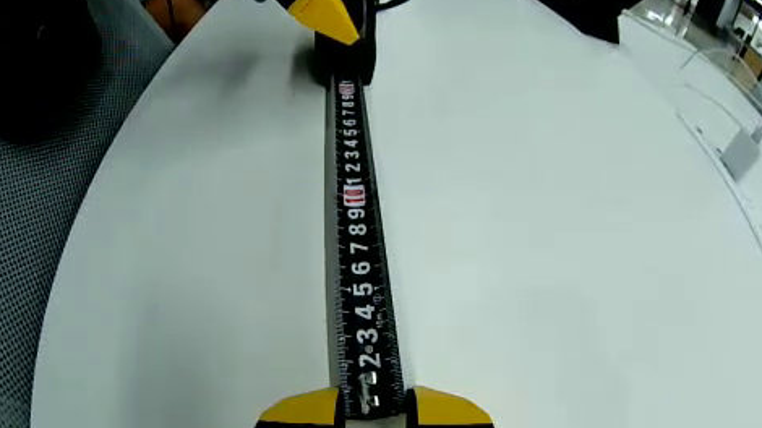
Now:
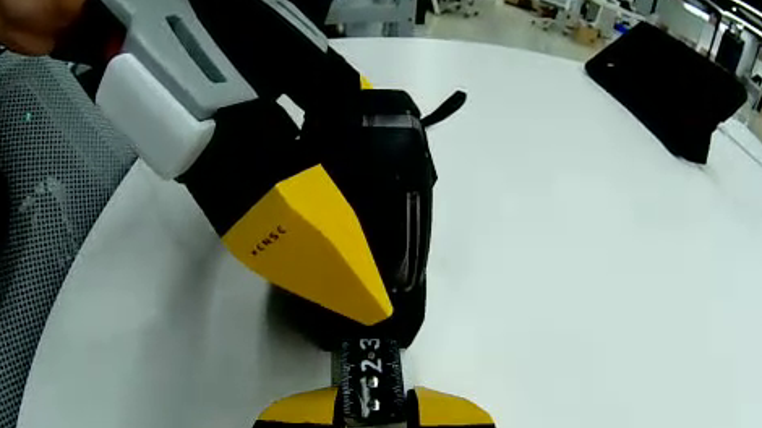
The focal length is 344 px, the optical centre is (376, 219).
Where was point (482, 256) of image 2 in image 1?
[416, 59]
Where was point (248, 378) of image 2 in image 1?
[280, 109]
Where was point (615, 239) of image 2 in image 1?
[513, 60]
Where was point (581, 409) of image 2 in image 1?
[483, 119]
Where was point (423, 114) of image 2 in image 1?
[379, 2]
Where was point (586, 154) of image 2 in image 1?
[500, 25]
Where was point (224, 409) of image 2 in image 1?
[265, 123]
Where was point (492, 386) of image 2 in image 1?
[422, 104]
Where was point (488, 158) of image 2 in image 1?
[425, 23]
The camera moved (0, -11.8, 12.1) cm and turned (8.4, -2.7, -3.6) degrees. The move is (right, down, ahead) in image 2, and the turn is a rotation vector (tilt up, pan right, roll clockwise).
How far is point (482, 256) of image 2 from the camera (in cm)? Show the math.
Same point in image 1: (416, 59)
Lens distortion: too large to triangulate
Depth by eye ≈ 17.9 cm
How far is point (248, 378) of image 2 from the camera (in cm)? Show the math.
Same point in image 1: (280, 109)
Lens distortion: too large to triangulate
Depth by eye ≈ 13.0 cm
